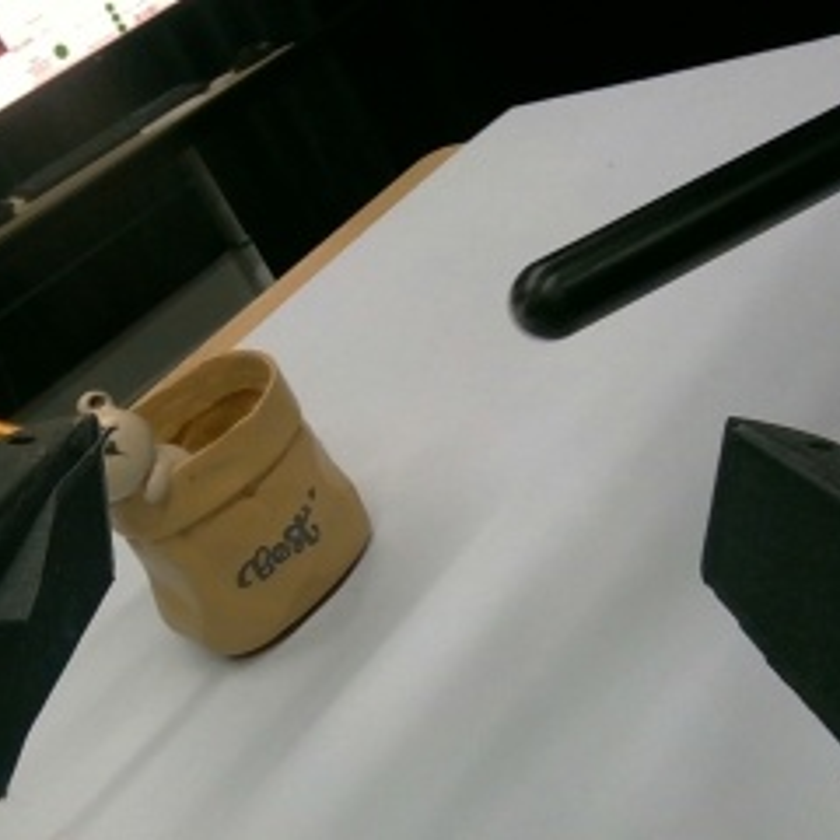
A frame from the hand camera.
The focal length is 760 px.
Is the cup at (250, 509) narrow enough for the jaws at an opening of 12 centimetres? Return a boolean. true
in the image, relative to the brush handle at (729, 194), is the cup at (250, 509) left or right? left
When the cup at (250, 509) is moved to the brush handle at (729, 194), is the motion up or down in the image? up
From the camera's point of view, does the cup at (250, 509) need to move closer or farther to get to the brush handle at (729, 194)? closer
